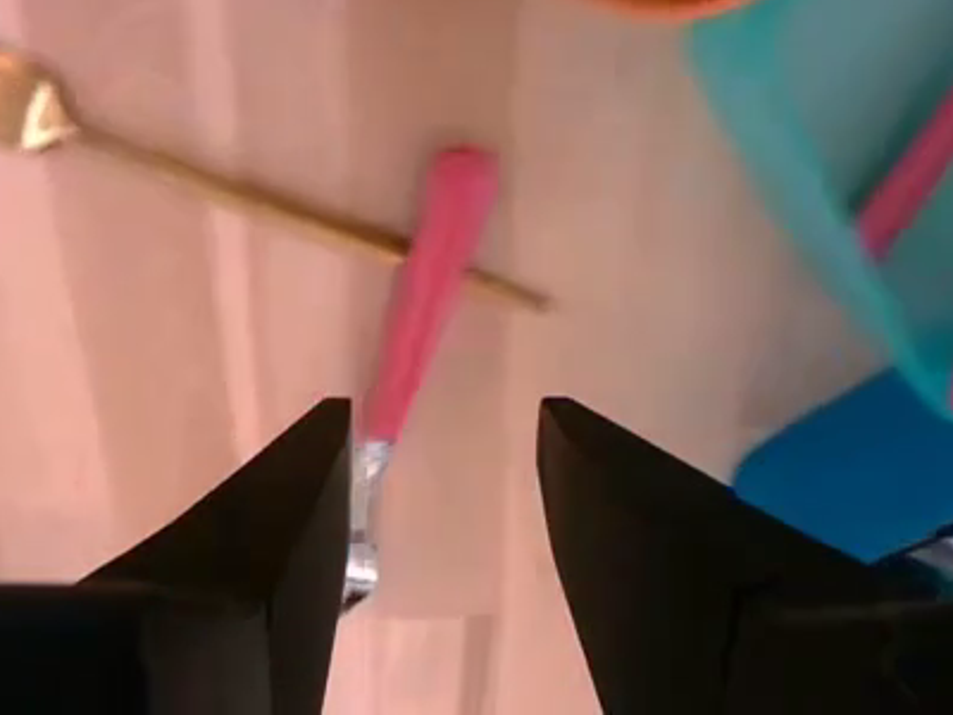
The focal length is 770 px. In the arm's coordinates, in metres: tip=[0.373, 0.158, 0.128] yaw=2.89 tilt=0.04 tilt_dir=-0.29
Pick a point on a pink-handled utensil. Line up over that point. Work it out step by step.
Pink-handled utensil: at (418, 287)
Where the gripper would land: (424, 214)
Offset right in the picture ≈ -0.002 m
Offset up in the picture ≈ -0.022 m
Picture right, in the arm's axes = (cos(yaw), sin(yaw)) = (cos(2.89), sin(2.89)) = (-0.969, 0.249)
Picture up, in the arm's axes = (-sin(yaw), cos(yaw)) = (-0.249, -0.969)
Move = offset right · picture right + offset up · picture up = -0.002 · (-0.969, 0.249) + (-0.022) · (-0.249, -0.969) = (0.007, 0.021) m
Target = tip + move = (0.373, 0.158) + (0.007, 0.021) = (0.380, 0.179) m
Distance to move = √(0.007² + 0.021²) = 0.022 m
Lined up to begin with (within 0.02 m)? 0.022 ≥ 0.02, so no
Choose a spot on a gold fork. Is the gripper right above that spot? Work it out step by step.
Gold fork: at (201, 179)
Where the gripper would land: (424, 214)
Offset right in the picture ≈ -0.066 m
Offset up in the picture ≈ 0.009 m
Picture right, in the arm's axes = (cos(yaw), sin(yaw)) = (cos(2.89), sin(2.89)) = (-0.969, 0.249)
Picture up, in the arm's axes = (-sin(yaw), cos(yaw)) = (-0.249, -0.969)
Move = offset right · picture right + offset up · picture up = -0.066 · (-0.969, 0.249) + 0.009 · (-0.249, -0.969) = (0.062, -0.025) m
Target = tip + move = (0.373, 0.158) + (0.062, -0.025) = (0.435, 0.133) m
Distance to move = √(0.062² + (-0.025)²) = 0.067 m
Lined up (within 0.02 m)? 0.067 ≥ 0.02, so no
